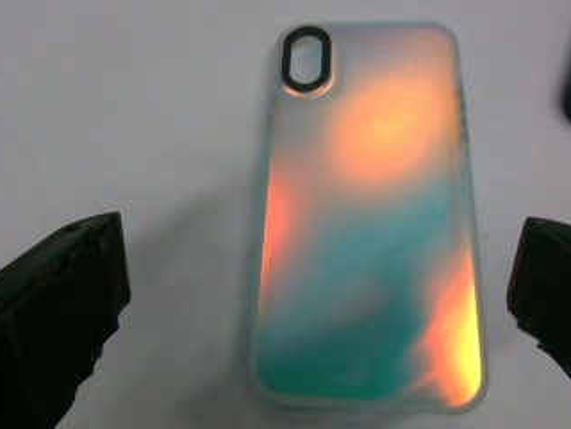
Could you tell me the width of the phone case at (366,333)? No need to be exact. -> 8 cm
What is the depth value of the phone case at (366,333)? No need to be exact. -> 13 cm
